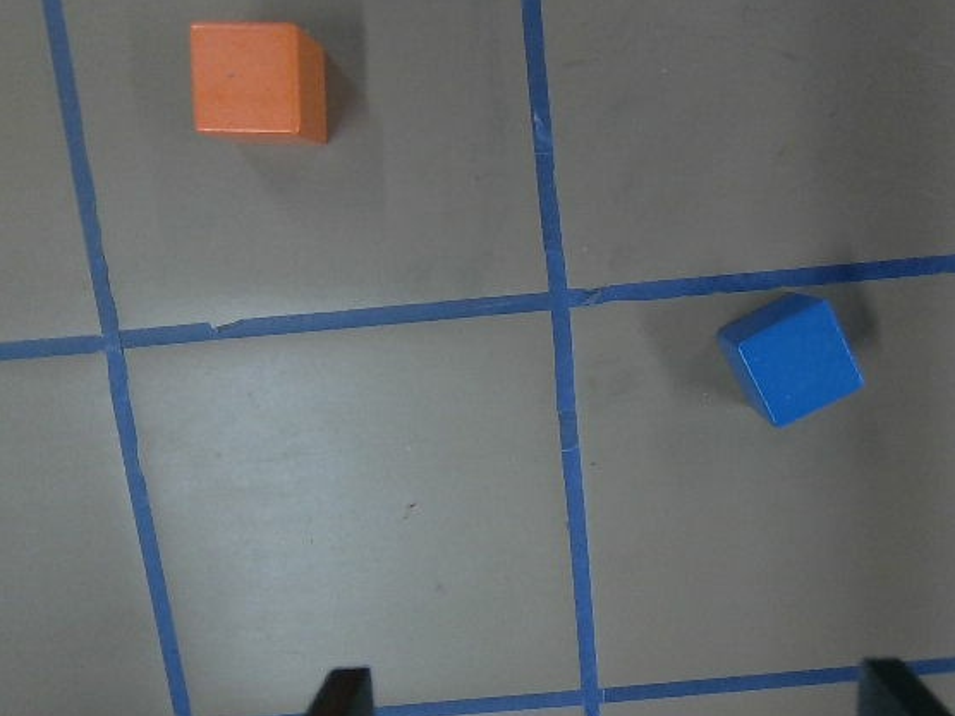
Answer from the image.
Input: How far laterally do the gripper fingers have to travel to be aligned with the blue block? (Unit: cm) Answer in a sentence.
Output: The arm's lateral step to align the jaws with the blue block is 10.4cm to the right.
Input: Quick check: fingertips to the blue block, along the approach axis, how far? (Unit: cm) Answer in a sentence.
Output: Counting only the direction the gripper points, the blue block is ahead of the jaw tips by 23.6cm.
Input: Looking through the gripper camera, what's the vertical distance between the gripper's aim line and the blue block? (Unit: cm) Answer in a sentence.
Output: Aligning the fingers with the blue block, as seen in the wrist camera, takes a vertical move of 4.9cm up.
